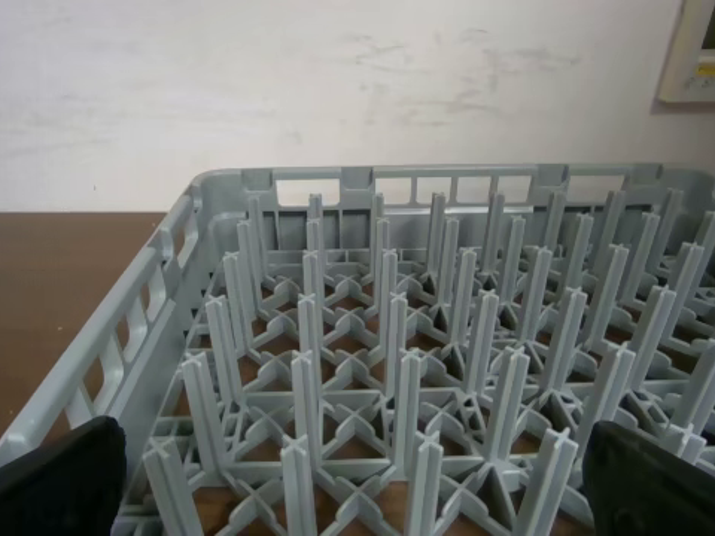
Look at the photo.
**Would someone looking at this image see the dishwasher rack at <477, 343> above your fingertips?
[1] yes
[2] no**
1

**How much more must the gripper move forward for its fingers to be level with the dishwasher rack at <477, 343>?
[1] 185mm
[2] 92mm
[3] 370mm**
1

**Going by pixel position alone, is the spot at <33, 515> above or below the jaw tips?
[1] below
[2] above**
1

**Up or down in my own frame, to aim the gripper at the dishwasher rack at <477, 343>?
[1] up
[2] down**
2

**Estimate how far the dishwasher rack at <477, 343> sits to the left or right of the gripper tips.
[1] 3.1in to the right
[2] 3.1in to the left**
1

